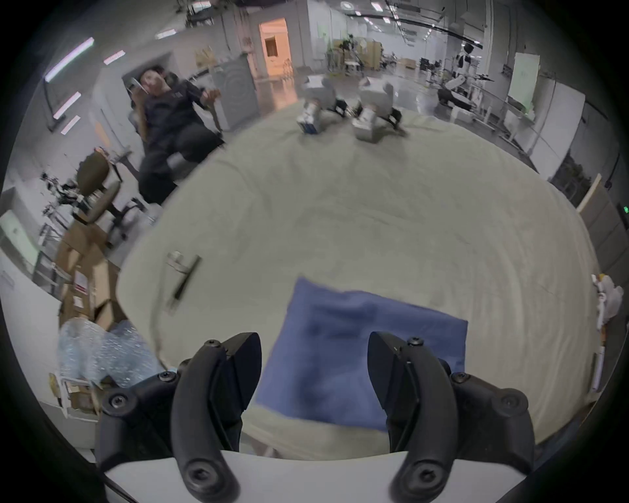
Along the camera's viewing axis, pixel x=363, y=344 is 21 centimeters out.
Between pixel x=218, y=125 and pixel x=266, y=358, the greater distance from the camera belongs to pixel x=218, y=125.
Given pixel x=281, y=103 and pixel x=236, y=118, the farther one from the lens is pixel x=281, y=103.
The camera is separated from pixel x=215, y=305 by 25 centimeters.
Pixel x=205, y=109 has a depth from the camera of 150 centimeters.
